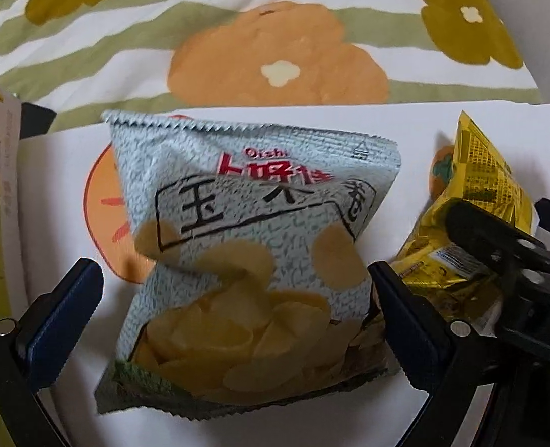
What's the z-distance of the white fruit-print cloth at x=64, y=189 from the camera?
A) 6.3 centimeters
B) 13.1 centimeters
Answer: B)
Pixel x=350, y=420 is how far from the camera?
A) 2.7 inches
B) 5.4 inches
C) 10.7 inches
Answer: B)
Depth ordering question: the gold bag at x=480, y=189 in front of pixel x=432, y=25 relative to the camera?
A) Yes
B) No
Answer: A)
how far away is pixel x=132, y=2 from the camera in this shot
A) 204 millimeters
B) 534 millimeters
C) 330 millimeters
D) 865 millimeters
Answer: C)
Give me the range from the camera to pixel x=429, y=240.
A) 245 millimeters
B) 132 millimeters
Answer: B)
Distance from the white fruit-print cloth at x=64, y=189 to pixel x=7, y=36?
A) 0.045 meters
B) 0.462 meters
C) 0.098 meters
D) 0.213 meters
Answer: B)
